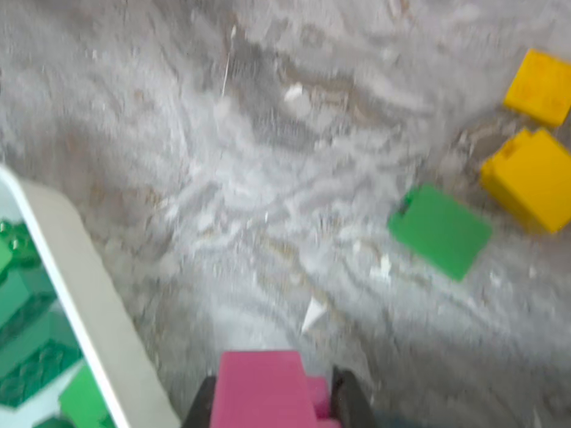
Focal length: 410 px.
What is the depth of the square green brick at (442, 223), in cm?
20.2
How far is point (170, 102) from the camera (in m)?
0.292
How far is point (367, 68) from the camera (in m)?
0.264
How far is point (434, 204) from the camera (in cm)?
21.2
